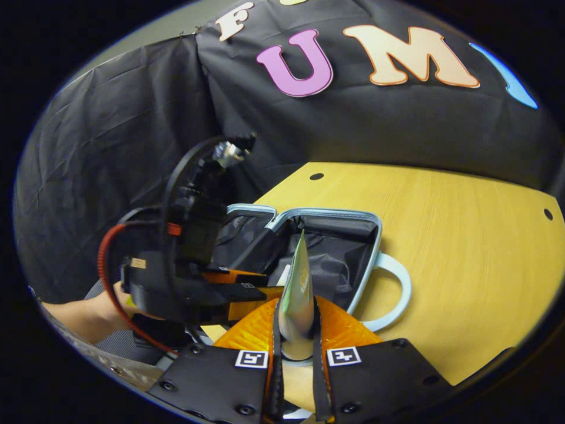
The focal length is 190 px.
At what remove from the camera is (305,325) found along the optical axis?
0.087 metres

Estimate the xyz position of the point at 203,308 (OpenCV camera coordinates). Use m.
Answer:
(-0.067, 0.089, 0.128)

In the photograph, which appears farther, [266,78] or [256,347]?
[266,78]

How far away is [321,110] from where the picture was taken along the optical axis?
0.595 m

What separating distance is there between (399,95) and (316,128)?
358 mm

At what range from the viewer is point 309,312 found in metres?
0.093

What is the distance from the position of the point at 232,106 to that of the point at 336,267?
942 millimetres

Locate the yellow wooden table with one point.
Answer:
(465, 247)

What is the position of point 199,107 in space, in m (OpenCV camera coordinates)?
(-0.453, -0.630, 0.793)

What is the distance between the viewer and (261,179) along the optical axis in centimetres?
108.8

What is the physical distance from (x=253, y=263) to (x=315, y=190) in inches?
15.72

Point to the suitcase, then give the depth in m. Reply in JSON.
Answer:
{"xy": [371, 259], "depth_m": 0.269}

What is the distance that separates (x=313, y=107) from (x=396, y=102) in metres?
0.309

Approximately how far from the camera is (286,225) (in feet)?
1.517

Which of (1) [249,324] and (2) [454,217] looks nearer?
(1) [249,324]

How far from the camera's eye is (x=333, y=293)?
0.320 m

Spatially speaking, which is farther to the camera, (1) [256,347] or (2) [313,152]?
(2) [313,152]

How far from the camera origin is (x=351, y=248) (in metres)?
0.376

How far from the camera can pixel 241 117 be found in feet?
2.738
